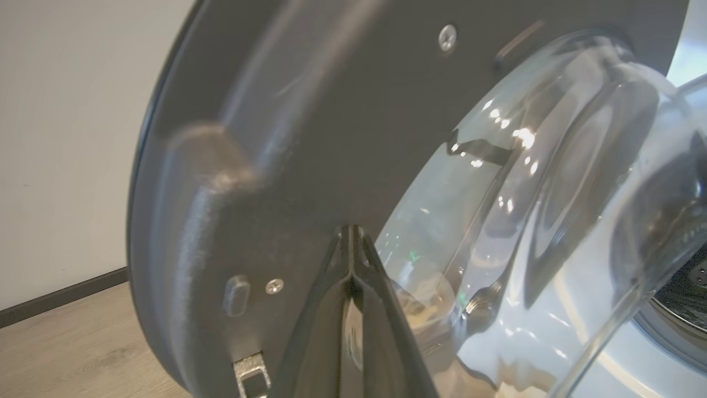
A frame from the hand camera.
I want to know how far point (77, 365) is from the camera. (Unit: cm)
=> ~50.5cm
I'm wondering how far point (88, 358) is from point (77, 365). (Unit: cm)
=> ~2.0cm
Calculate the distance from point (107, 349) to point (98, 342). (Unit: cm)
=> ~3.0cm
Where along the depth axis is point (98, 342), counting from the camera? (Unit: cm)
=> ~54.9cm
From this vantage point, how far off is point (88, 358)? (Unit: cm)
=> ~52.1cm
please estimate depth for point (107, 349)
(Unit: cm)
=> ~54.3cm
